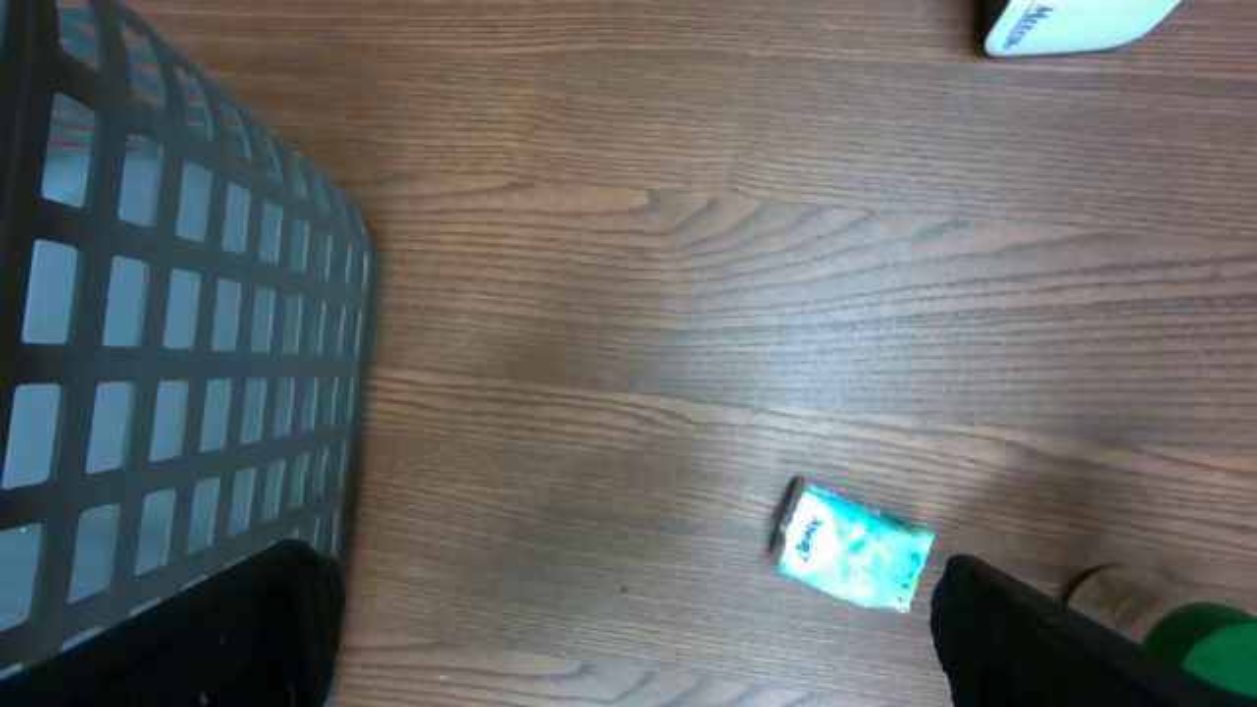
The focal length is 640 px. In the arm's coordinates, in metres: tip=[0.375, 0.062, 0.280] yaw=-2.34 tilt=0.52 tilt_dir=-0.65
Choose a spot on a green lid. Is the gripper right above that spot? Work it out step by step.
Green lid: pixel (1202, 637)
Spot straight below the gripper: (662, 439)
Offset right in the image ~ 0.239 m
Offset up in the image ~ -0.075 m
Image right, in the arm's axes = (cos(yaw), sin(yaw)) = (cos(-2.34), sin(-2.34)) = (-0.696, -0.718)
Image up, in the arm's axes = (-sin(yaw), cos(yaw)) = (0.718, -0.696)
Move = offset right * image right + offset up * image up = 0.239 * (-0.696, -0.718) + (-0.075) * (0.718, -0.696) = (-0.220, -0.119) m
New position = tip + move = (0.375, 0.062) + (-0.220, -0.119) = (0.155, -0.057) m
Distance to move = sqrt((-0.220)**2 + (-0.119)**2) = 0.250 m
Lined up (within 0.02 m)? 0.250 >= 0.02, so no
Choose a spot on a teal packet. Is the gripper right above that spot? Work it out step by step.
Teal packet: pixel (853, 550)
Spot straight below the gripper: (662, 439)
Offset right in the image ~ 0.104 m
Offset up in the image ~ -0.055 m
Image right, in the arm's axes = (cos(yaw), sin(yaw)) = (cos(-2.34), sin(-2.34)) = (-0.696, -0.718)
Image up, in the arm's axes = (-sin(yaw), cos(yaw)) = (0.718, -0.696)
Move = offset right * image right + offset up * image up = 0.104 * (-0.696, -0.718) + (-0.055) * (0.718, -0.696) = (-0.112, -0.036) m
New position = tip + move = (0.375, 0.062) + (-0.112, -0.036) = (0.263, 0.026) m
Distance to move = sqrt((-0.112)**2 + (-0.036)**2) = 0.118 m
Lined up (within 0.02 m)? 0.118 >= 0.02, so no
